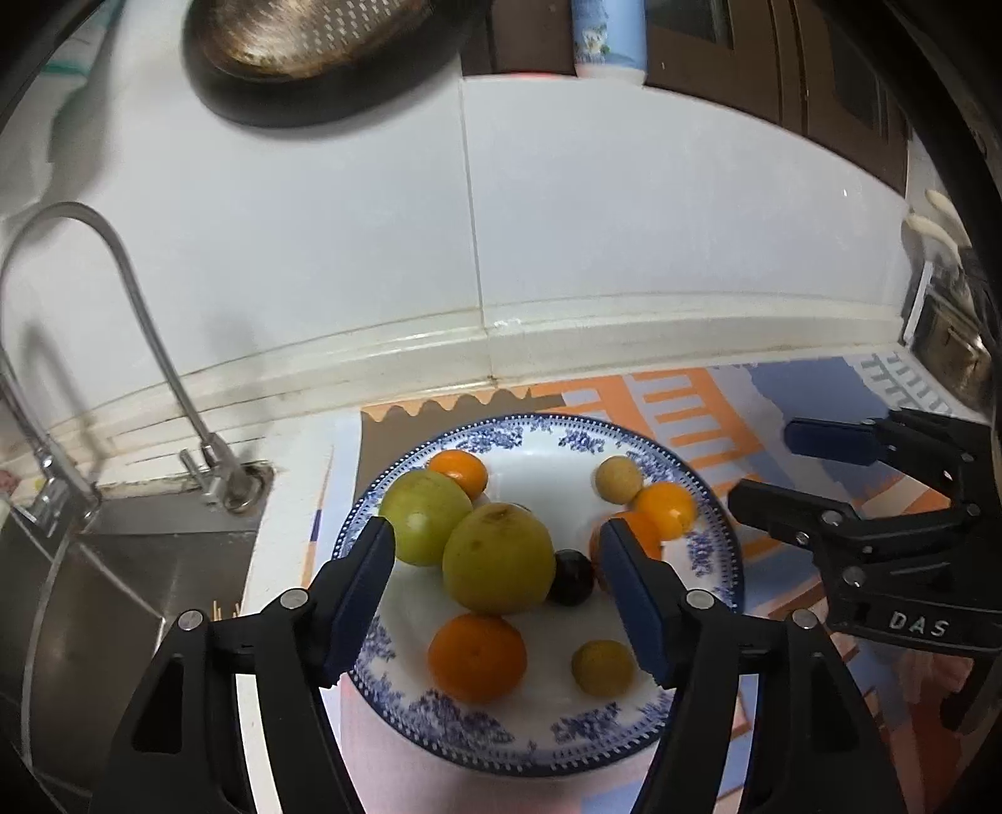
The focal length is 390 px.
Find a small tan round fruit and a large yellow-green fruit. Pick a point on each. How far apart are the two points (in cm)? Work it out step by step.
Small tan round fruit: at (617, 476), depth ≈ 20.8 cm
Large yellow-green fruit: at (499, 566), depth ≈ 13.9 cm
Difference in the image plane ≈ 7.1 cm
Depth difference = 20.8 − 13.9 = 6.9 cm
Straight-line distance = √(difference in the image plane² + depth difference²) = √(7.1² + 6.9²) = 9.9 cm
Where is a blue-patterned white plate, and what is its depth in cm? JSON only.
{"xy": [544, 730], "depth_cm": 12.1}
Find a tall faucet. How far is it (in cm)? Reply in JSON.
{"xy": [227, 484], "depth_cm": 23.7}
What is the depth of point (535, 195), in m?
0.246
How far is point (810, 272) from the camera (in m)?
0.306
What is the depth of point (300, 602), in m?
0.071
